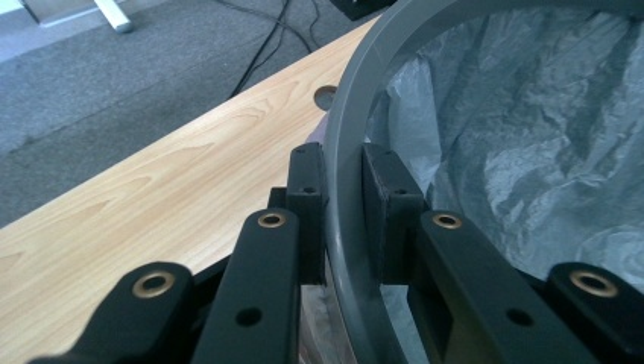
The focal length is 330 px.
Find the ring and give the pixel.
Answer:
[342,129]

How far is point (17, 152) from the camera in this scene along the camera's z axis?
1046 mm

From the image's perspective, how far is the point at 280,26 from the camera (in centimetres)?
141.9

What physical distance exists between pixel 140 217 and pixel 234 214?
4.12 inches

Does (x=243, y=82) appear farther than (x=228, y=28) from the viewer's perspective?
No

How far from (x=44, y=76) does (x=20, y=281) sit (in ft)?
3.963

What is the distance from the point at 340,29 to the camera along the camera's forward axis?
4.741ft

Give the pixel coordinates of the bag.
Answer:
(532, 137)

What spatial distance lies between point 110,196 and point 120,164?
4.3 centimetres

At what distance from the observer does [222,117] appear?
442 millimetres

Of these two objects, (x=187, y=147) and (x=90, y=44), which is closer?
(x=187, y=147)

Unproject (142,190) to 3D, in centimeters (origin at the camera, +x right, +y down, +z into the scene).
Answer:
(-21.0, 1.1, 38.5)

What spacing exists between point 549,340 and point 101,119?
1364 millimetres

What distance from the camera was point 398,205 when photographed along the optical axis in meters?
0.080

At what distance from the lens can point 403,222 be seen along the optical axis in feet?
0.267

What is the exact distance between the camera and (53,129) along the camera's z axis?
1.095m

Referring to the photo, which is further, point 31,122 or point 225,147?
point 31,122

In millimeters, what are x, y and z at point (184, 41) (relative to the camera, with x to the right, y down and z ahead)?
(-552, -568, 1327)

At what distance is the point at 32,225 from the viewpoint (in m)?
0.355
